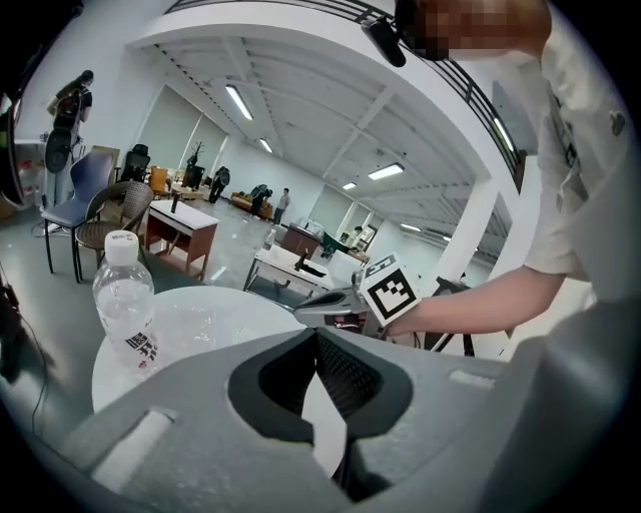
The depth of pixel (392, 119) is 1.58 meters.
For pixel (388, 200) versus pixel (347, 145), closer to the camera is pixel (347, 145).
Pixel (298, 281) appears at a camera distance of 1.29 meters.
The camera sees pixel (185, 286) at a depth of 1.05 meters.
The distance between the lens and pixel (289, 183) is 4.66 meters.
